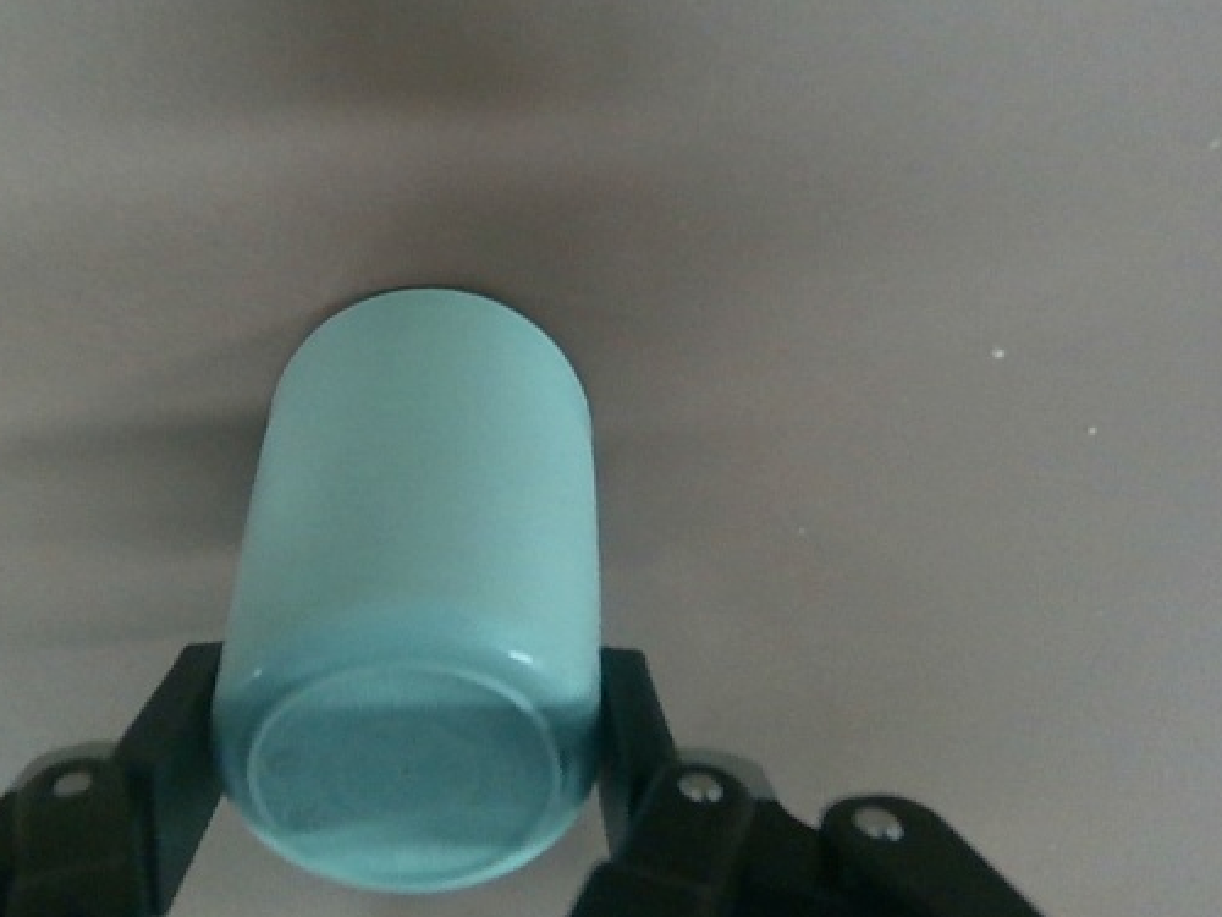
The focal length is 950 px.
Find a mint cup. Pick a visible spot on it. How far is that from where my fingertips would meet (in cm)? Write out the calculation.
Where the fingertips would meet: pixel (420, 695), depth ~ 16.4 cm
Mint cup: pixel (409, 683), depth ~ 12.4 cm
Forward = object depth - fingertip depth = 12.4 - 16.4 = -4.0 cm
Right of the fingertips ~ 0.1 cm
Down from the fingertips ~ -1.6 cm
Straight-line distance = sqrt(forward**2 + right**2 + down**2) = sqrt((-4.0)**2 + 0.1**2 + (-1.6)**2) = 4.3 cm
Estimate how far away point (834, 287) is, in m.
0.193
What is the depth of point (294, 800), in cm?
13.2
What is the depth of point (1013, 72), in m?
0.175
